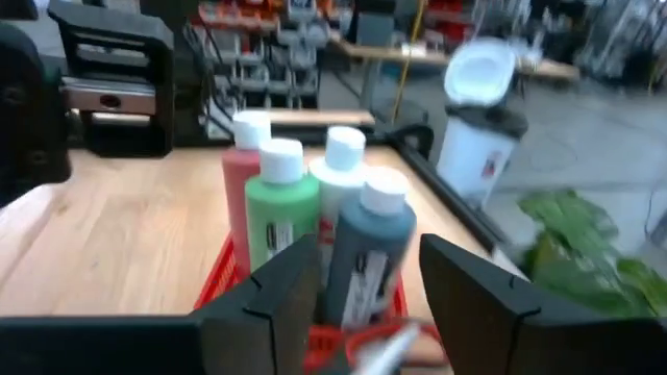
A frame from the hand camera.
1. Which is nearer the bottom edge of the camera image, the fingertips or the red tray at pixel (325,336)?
the red tray at pixel (325,336)
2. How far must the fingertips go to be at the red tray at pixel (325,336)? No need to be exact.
6 inches
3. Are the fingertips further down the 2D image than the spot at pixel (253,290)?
no
